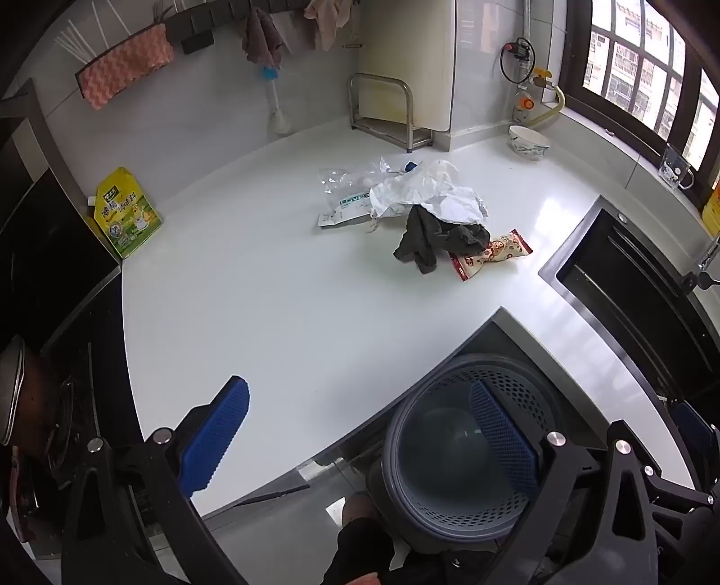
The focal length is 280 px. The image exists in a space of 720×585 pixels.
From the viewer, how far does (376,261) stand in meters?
0.37

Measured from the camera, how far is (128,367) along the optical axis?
299 millimetres

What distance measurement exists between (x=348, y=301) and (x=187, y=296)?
0.25 metres

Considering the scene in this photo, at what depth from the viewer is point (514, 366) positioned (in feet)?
1.10

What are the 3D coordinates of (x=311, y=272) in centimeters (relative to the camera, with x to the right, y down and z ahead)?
(-6.6, -3.9, 36.5)

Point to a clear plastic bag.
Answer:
[342,189]

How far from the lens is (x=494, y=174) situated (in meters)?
0.48

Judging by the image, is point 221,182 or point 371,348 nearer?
point 371,348

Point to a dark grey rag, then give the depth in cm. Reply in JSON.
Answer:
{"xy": [432, 239], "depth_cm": 30.7}

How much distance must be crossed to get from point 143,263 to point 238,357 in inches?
13.45

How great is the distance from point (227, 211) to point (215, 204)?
0.177 ft

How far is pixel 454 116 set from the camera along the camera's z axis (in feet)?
1.58

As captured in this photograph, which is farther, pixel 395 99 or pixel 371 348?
pixel 395 99

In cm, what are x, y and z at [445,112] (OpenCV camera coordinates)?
(16.0, -35.5, 41.1)

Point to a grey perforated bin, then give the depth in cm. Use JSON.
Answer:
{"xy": [464, 450], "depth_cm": 47.2}

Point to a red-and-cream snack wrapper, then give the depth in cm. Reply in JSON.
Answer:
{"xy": [493, 252], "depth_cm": 32.2}

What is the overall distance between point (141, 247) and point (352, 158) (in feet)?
1.65

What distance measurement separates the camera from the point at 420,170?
1.241 feet

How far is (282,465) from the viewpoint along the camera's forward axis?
235mm

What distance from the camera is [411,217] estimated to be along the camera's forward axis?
31.9 centimetres

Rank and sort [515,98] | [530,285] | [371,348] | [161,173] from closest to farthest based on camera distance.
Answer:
[371,348] → [530,285] → [161,173] → [515,98]
